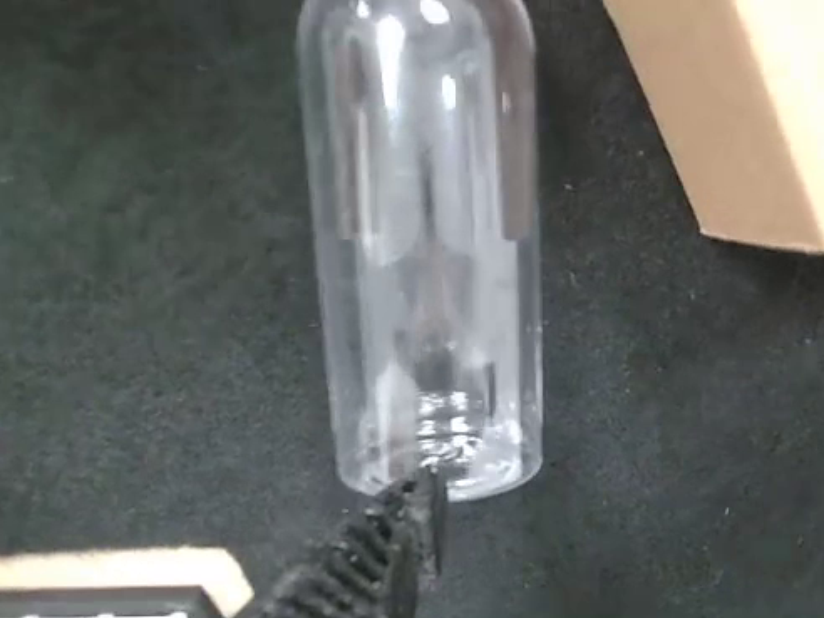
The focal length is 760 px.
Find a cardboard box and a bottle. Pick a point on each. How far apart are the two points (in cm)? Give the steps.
Cardboard box: pixel (821, 119), depth ≈ 12.2 cm
Bottle: pixel (416, 86), depth ≈ 13.0 cm
Gap in the image plane ≈ 6.6 cm
Depth gap = 13.0 - 12.2 = 0.8 cm
Straight-line distance = sqrt(gap in the image plane^2 + depth gap^2) = sqrt(6.6^2 + 0.8^2) = 6.6 cm
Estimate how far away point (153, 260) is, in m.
0.163
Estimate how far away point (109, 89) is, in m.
0.154
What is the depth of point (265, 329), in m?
0.171
